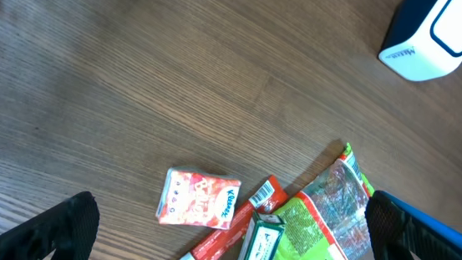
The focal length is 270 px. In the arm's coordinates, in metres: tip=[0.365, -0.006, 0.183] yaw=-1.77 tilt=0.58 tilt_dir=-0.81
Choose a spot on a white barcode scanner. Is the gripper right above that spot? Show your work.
White barcode scanner: at (447, 10)
Spot straight below the gripper: (163, 144)
Offset right in the picture ≈ 0.321 m
Offset up in the picture ≈ 0.160 m
Picture right, in the arm's axes = (cos(yaw), sin(yaw)) = (cos(-1.77), sin(-1.77)) = (-0.198, -0.980)
Picture up, in the arm's axes = (-sin(yaw), cos(yaw)) = (0.980, -0.198)
Move = offset right · picture right + offset up · picture up = 0.321 · (-0.198, -0.980) + 0.160 · (0.980, -0.198) = (0.093, -0.346) m
Target = tip + move = (0.365, -0.006) + (0.093, -0.346) = (0.458, -0.352) m
Length of the move = √(0.093² + (-0.346)²) = 0.358 m
Lined up (within 0.02 m)? 0.358 ≥ 0.02, so no
